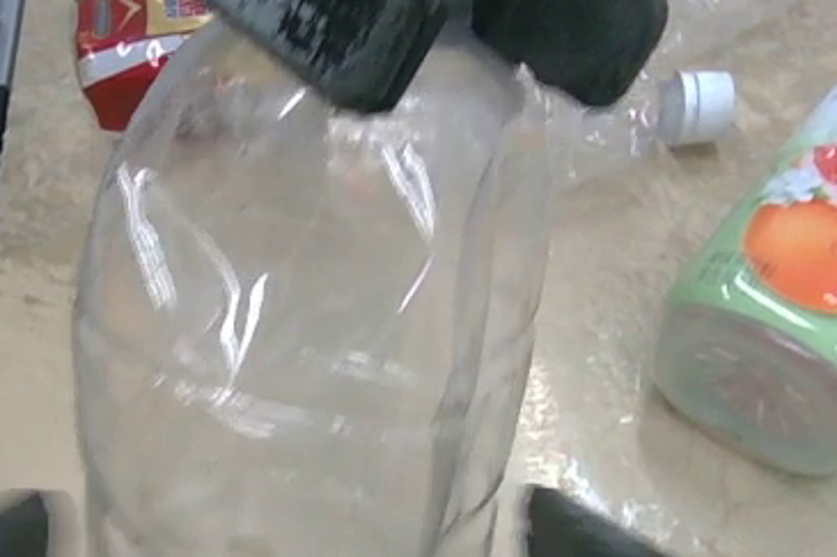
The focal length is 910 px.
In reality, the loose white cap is 3.0 cm wide.
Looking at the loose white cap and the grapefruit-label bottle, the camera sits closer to the grapefruit-label bottle.
